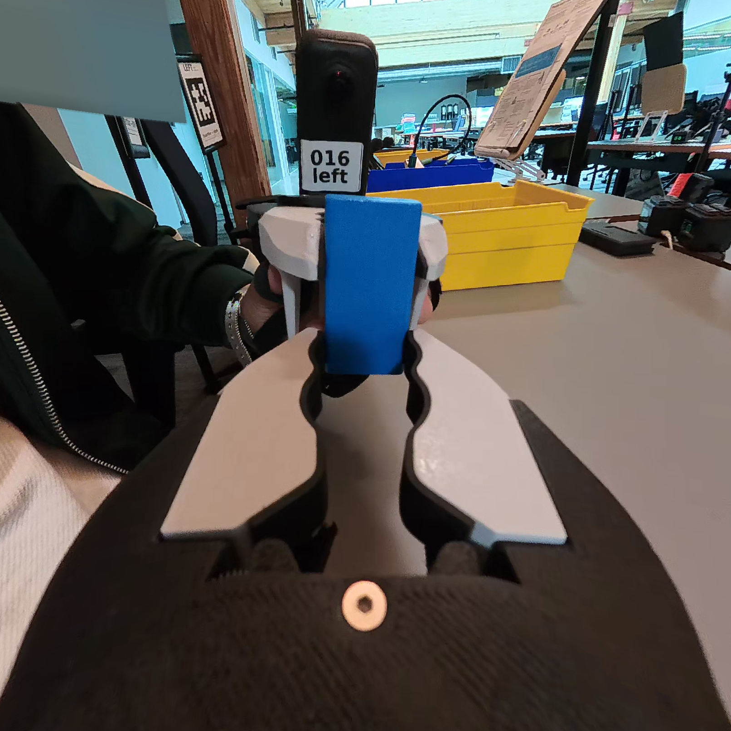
the spot at column 332, row 456 distance to camera: 25.5 cm
the spot at column 544, row 365 depth from viewpoint: 32.7 cm
viewer distance to the spot at column 331, row 45: 18.4 cm
the spot at column 374, row 79 distance to camera: 19.7 cm
more distant of the spot at column 651, row 138 / the spot at column 574, row 310: the spot at column 651, row 138
estimated depth of the spot at column 635, row 140: 233.6 cm
spatial distance the spot at column 574, row 310 to the spot at column 544, row 365: 12.9 cm
